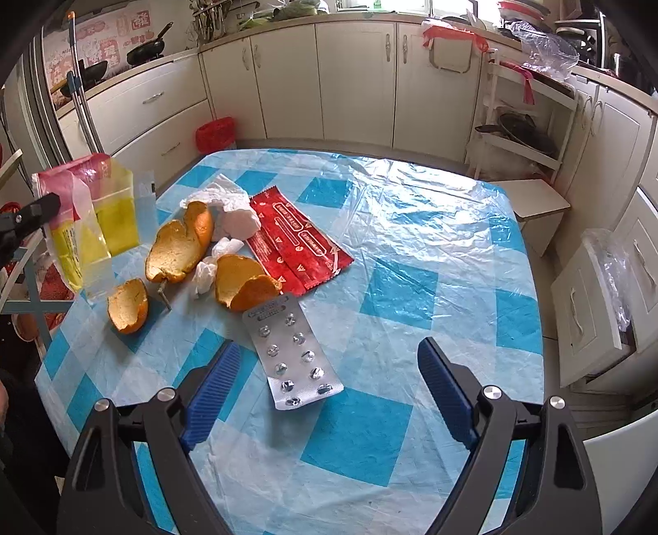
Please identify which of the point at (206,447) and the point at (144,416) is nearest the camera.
The point at (144,416).
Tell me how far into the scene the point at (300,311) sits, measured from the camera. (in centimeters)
18.3 cm.
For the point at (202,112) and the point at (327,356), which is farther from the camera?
The point at (202,112).
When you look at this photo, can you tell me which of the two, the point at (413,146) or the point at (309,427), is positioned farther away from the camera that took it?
The point at (413,146).
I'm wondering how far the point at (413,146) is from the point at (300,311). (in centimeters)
120.1 cm.
